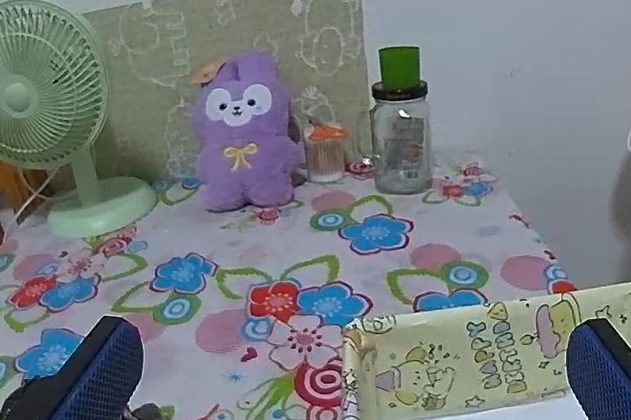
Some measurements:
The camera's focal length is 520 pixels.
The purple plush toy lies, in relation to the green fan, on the right side of it in the image.
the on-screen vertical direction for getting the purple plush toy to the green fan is up
